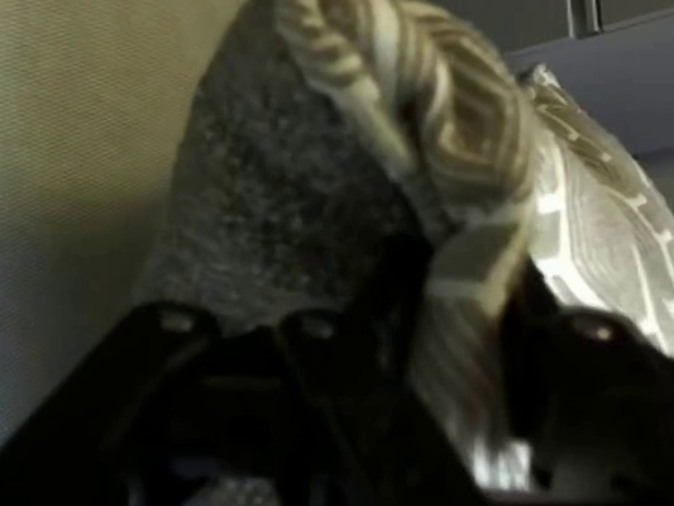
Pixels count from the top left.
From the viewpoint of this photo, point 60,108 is 29.7 cm away.
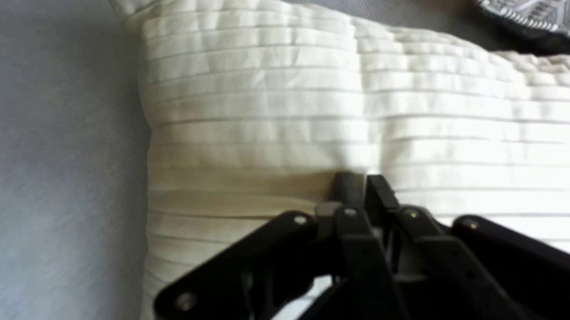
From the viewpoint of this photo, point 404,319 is 7.1 cm away.
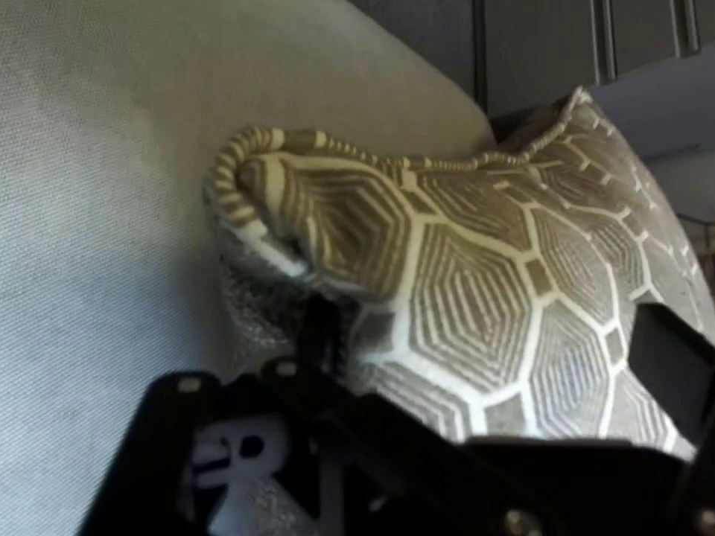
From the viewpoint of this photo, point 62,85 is 21.4 cm away.
